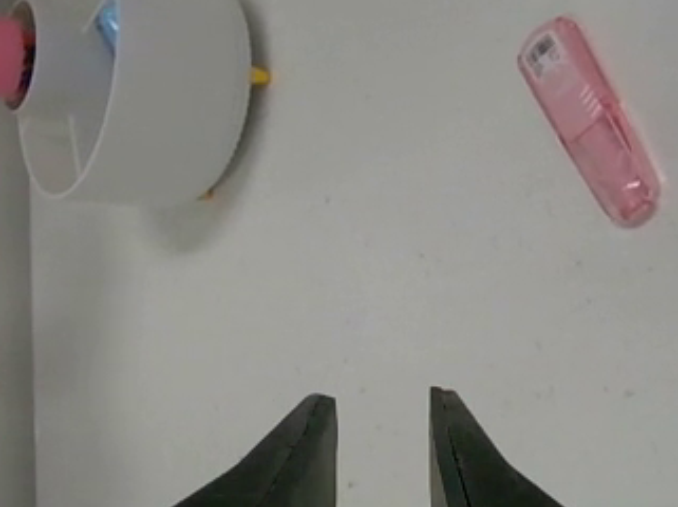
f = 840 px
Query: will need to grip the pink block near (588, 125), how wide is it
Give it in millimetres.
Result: roughly 24 millimetres
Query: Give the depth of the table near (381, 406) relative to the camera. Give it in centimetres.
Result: roughly 40.4 centimetres
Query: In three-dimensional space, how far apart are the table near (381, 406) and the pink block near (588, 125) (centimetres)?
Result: roughly 17.1 centimetres
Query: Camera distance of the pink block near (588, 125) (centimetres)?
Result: roughly 30.6 centimetres
